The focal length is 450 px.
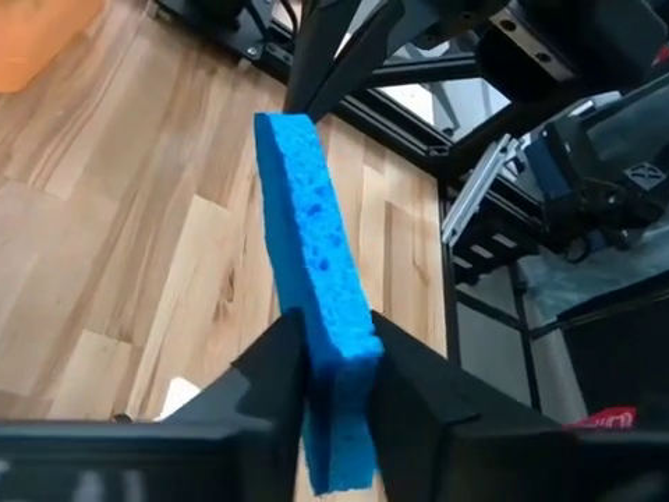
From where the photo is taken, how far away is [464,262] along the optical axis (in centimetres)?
78.5

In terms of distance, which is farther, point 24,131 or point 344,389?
point 24,131

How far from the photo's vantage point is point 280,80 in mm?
526

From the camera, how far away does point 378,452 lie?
0.088 metres

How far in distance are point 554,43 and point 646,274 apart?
6.947 feet

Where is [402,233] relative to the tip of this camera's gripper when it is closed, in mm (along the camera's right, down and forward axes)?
(79, -41, 443)

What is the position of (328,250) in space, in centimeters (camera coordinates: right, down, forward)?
(-0.2, 0.0, 9.9)

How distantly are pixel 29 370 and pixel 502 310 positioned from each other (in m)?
2.070

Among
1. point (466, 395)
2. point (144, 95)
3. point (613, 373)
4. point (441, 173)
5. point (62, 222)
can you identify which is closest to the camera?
point (466, 395)

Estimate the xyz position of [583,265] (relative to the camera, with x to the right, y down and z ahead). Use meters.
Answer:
(1.131, 0.067, 2.154)

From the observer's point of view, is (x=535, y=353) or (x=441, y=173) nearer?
(x=441, y=173)

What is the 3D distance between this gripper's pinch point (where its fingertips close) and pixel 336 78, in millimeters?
90

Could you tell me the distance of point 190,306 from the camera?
0.346m

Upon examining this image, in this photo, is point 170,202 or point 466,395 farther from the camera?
point 170,202

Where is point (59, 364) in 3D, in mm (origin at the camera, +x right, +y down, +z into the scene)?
(-176, 73, 274)

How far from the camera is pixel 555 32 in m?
0.172

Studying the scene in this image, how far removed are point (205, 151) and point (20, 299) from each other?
20.8 centimetres

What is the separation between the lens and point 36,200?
1.004 ft

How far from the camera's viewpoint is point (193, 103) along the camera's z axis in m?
0.433

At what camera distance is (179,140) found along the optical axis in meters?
0.405

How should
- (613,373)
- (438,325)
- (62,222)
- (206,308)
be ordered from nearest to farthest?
(62,222)
(206,308)
(438,325)
(613,373)

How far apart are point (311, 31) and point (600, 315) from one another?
2256mm

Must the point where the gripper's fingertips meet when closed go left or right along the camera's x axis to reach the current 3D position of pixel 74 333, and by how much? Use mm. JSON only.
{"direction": "left", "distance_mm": 175}

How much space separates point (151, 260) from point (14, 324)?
10.3 cm

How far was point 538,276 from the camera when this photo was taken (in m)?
2.301

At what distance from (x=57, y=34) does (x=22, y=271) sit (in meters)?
0.222

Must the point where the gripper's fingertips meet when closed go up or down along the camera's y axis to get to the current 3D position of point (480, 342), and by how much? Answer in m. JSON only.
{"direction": "down", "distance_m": 0.349}
